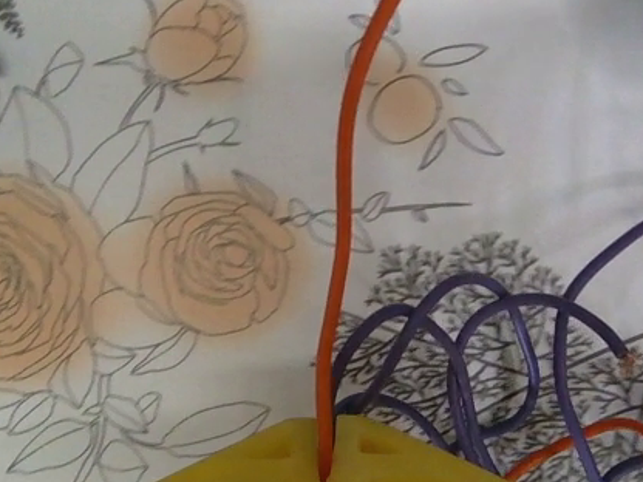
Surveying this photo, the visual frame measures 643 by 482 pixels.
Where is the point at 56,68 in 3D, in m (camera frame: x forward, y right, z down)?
(0.107, -0.048, -0.031)

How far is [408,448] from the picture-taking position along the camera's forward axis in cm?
8.0

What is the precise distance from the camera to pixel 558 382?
10.6cm

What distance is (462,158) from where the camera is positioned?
0.346 ft

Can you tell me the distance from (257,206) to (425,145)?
0.03 meters

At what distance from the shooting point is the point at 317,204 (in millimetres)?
107

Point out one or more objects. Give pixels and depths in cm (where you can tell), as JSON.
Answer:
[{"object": "worktop", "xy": [47, 107], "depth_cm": 10.8}, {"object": "orange cable", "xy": [339, 213]}]

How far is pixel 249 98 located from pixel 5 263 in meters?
0.05

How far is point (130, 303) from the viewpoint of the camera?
0.11 meters

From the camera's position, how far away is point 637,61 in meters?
0.10

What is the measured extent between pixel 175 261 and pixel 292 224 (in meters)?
0.02

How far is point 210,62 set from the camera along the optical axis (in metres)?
0.11

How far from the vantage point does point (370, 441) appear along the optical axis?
0.272 feet

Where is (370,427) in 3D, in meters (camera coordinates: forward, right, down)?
(0.086, 0.007, 0.026)

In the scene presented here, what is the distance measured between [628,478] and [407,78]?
0.265ft
